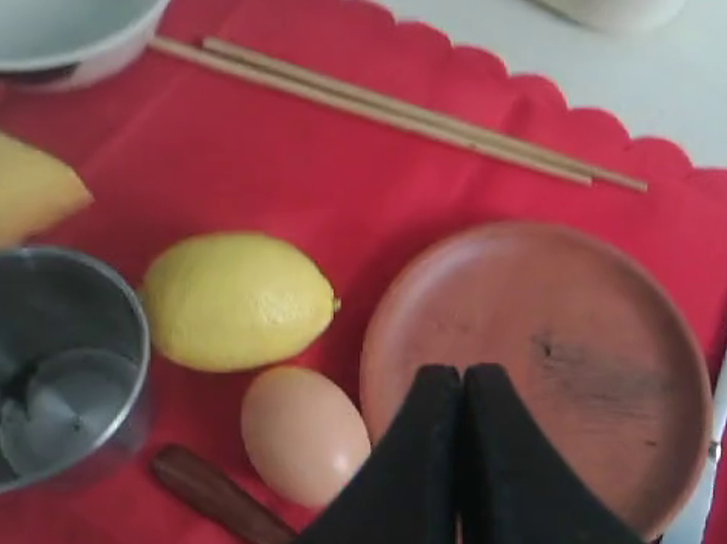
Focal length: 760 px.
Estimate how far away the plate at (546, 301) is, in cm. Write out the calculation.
Actual span ≈ 14.8 cm
Edge pixels: (382, 303), (709, 419)
Span in the image = √((709 - 382)² + (419 - 303)²) = 347 px
Depth = focal length × actual span / span in the image = 760 × 14.8 / 347 = 32.4 cm
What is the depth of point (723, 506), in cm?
31.8
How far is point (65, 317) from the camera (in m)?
0.28
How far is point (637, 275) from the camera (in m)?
0.35
